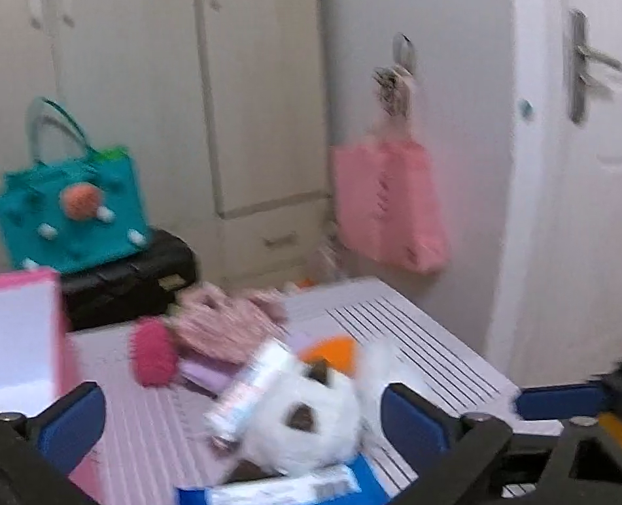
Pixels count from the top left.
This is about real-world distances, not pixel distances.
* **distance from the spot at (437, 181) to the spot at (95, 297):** 74.4 cm.
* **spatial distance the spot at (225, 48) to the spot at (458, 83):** 57.3 cm.
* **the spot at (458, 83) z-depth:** 89.1 cm.
